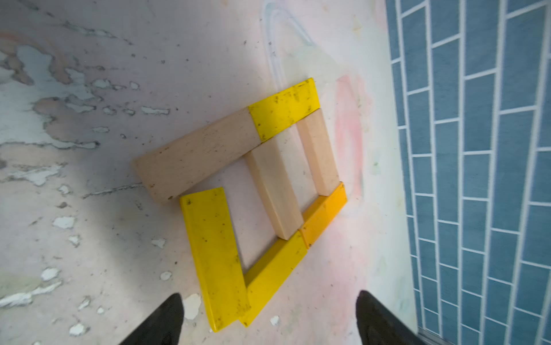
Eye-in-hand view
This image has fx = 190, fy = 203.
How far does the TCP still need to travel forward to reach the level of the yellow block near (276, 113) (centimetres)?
12.0 centimetres
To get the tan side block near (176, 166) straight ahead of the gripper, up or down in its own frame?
up
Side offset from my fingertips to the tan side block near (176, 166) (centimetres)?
left 6.1 centimetres
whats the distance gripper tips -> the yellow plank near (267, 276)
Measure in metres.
0.086 metres
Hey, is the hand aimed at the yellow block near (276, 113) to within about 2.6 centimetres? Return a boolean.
false
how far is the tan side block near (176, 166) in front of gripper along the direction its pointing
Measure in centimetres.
5.6 centimetres
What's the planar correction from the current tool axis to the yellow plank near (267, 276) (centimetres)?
left 0.2 centimetres, then down 6.2 centimetres
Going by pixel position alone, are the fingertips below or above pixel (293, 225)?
below
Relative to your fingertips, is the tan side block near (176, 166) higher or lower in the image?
higher
